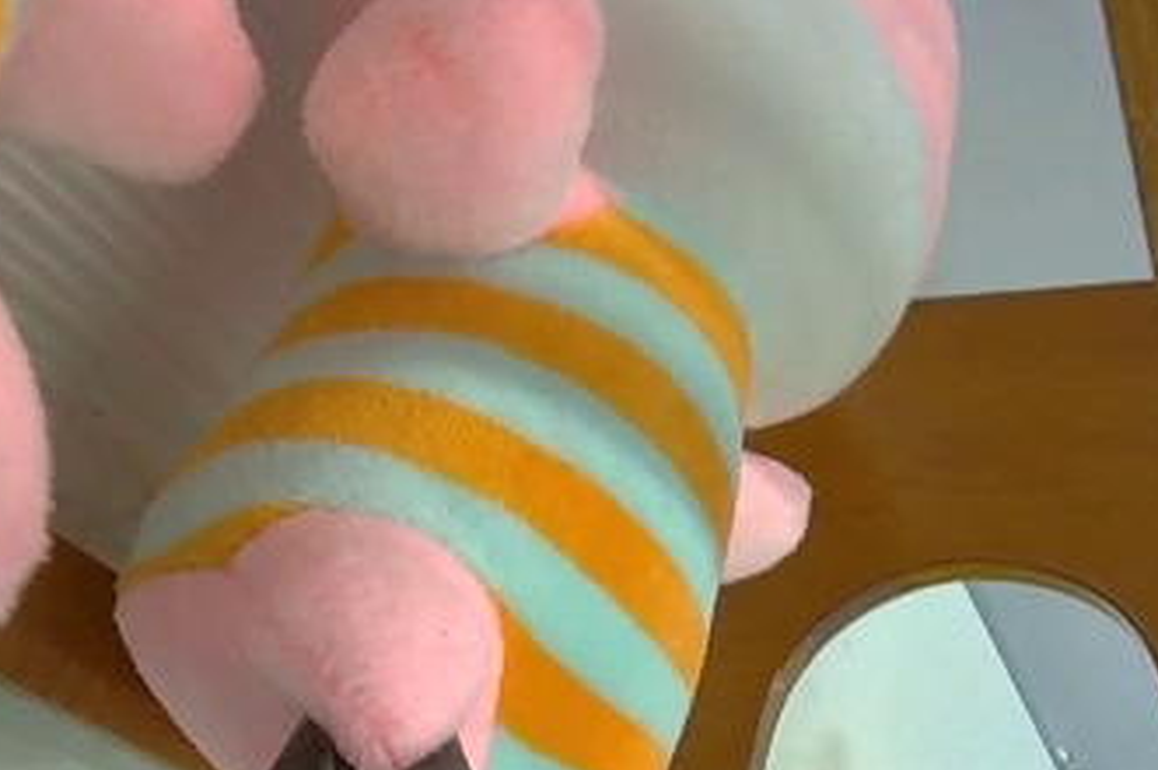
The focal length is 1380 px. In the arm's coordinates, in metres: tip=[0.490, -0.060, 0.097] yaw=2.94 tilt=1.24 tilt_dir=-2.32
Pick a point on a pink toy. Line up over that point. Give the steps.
Pink toy: pixel (631, 99)
Going straight down, the gripper lands at: (24, 711)
Offset right in the picture: about 0.021 m
Offset up in the picture: about 0.073 m
Picture right, in the arm's axes = (cos(yaw), sin(yaw)) = (cos(2.94), sin(2.94)) = (-0.980, 0.200)
Picture up, in the arm's axes = (-sin(yaw), cos(yaw)) = (-0.200, -0.980)
Move = offset right * picture right + offset up * picture up = 0.021 * (-0.980, 0.200) + 0.073 * (-0.200, -0.980) = (-0.035, -0.067) m
Goal = tip + move = (0.490, -0.060) + (-0.035, -0.067) = (0.455, -0.127) m
Distance to move = sqrt((-0.035)^2 + (-0.067)^2) = 0.076 m
Lined up before moving (within 0.02 m)? 0.076 >= 0.02, so no
